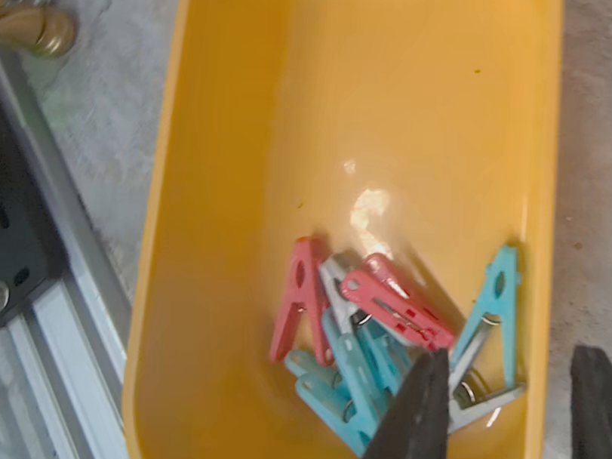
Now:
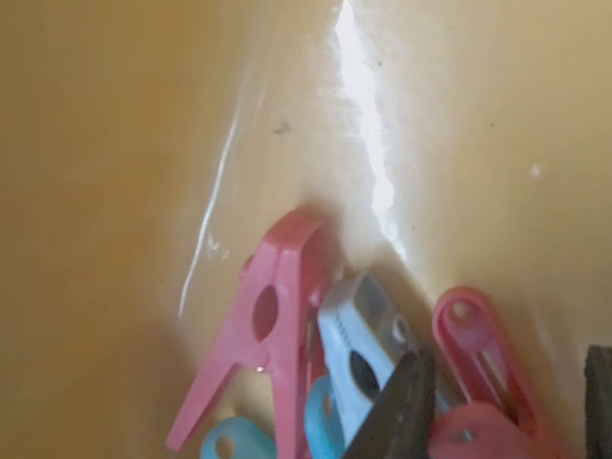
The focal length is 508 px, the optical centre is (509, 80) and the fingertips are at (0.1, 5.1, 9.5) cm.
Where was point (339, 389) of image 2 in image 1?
[332, 300]
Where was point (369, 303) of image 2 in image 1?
[342, 263]
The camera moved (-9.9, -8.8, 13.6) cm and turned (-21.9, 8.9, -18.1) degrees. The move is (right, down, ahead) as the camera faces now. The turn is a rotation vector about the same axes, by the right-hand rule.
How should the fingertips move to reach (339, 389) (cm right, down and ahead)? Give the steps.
Match in image 1: (332, 300)
Lens distortion: small
Corrected for the turn = (332, 300) rotated by (21.9, -8.9, 18.1) degrees = (222, 27)
Shift in y = 27 − 389 = -362 px
Pixels from centre = 27 − 80 = -53 px
Depth = (focal length × move down − pixels from centre × move ahead) / shift = (508 × (-8.8) − (-53) × 13.6) / (-362) = (-4470.4 − (-720.8)) / (-362) = -3749.6 / (-362) = 10.4 cm
Right of the camera ≈ -3.5 cm
Down from the camera ≈ 5.9 cm
Offset = (right, down, depth) − fingertips = (-3.5, 5.9, 10.4) − (0.1, 5.1, 9.5) = (-3.6, 0.8, 0.9) cm
Between the fingers? maybe
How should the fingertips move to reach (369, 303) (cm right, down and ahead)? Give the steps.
Match in image 1: (342, 263)
Lens distortion: small
Corrected for the turn = (342, 263) rotated by (21.9, -8.9, 18.1) degrees = (238, -5)
Shift in y = -5 − 303 = -308 px
Pixels from centre = -5 − 80 = -85 px
Depth = (focal length × move down − pixels from centre × move ahead) / shift = (508 × (-8.8) − (-85) × 13.6) / (-308) = (-4470.4 − (-1156)) / (-308) = -3314.4 / (-308) = 10.8 cm
Right of the camera ≈ -2.9 cm
Down from the camera ≈ 4.4 cm
Offset = (right, down, depth) − fingertips = (-2.9, 4.4, 10.8) − (0.1, 5.1, 9.5) = (-3.0, -0.7, 1.3) cm
Between the fingers? maybe
